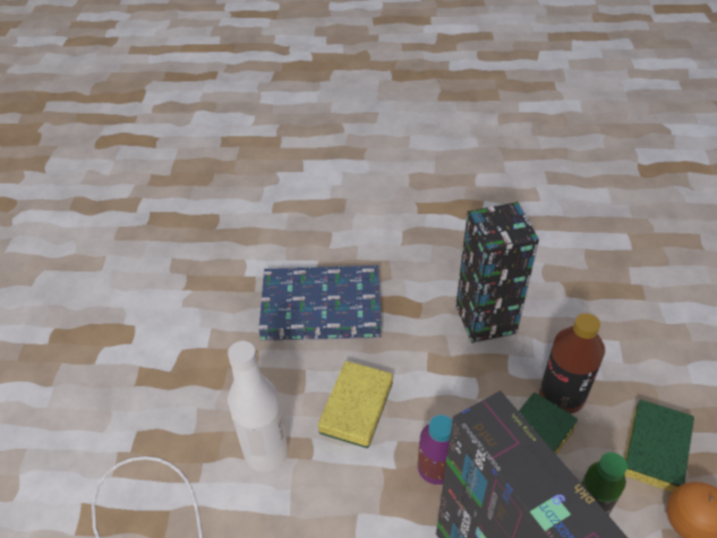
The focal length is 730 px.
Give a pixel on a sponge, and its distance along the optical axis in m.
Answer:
(356,404), 0.998 m

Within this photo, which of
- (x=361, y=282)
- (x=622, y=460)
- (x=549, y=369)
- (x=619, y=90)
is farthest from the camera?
(x=619, y=90)

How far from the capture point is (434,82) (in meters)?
1.547

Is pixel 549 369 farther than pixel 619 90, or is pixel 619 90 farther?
pixel 619 90

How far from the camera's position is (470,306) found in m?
1.061

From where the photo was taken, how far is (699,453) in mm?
969

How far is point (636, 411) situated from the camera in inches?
39.08

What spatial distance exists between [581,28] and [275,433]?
1214 mm

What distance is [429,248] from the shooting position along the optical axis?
4.027 feet

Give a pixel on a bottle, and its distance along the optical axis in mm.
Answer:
[255, 411], 854 mm

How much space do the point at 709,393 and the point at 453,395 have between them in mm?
351

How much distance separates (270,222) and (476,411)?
0.678 meters

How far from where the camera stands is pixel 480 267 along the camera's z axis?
38.62 inches

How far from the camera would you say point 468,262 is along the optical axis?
103.2 centimetres

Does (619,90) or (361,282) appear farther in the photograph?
(619,90)

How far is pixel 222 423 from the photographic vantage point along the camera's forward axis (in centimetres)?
101.1

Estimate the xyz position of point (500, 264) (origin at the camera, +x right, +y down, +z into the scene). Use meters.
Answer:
(0.186, -0.006, 0.973)

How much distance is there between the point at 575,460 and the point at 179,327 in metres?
0.607

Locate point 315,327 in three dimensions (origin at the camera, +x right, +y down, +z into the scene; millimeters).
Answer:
(-64, 88, 1085)
